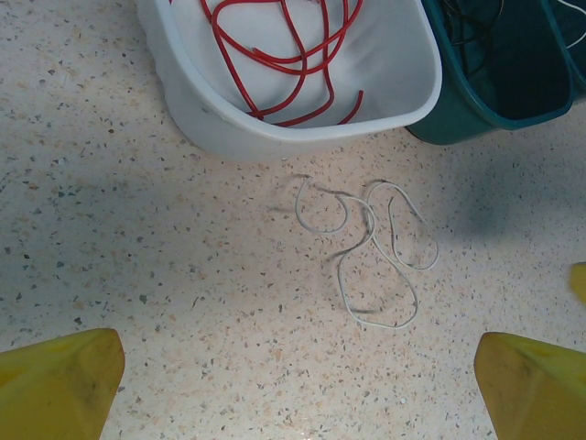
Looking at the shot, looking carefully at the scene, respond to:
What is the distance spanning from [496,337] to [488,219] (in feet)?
0.842

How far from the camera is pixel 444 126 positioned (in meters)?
0.255

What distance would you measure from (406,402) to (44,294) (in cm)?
21.2

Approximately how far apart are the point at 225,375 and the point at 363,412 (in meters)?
0.089

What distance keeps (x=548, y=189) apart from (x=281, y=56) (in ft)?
1.026

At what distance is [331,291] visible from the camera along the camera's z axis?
219 mm

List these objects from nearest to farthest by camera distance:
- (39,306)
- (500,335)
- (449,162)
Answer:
1. (500,335)
2. (39,306)
3. (449,162)

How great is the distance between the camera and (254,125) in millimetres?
143

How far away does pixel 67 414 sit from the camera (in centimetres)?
7.3

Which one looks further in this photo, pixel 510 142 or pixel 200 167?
pixel 510 142

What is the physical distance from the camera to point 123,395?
0.154 meters

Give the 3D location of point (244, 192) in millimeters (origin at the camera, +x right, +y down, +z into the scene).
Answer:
(-28, -16, 207)

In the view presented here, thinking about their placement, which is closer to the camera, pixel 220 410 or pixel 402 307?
pixel 220 410

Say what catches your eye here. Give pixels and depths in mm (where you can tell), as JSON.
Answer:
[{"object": "red cable", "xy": [284, 60]}, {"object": "black cable", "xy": [462, 33]}, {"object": "teal bin", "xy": [476, 119], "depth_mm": 234}]

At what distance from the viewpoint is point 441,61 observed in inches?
8.81

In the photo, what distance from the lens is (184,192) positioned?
190 mm

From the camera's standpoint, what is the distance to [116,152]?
17.9 cm

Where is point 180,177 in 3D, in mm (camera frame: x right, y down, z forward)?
(-60, -23, 191)
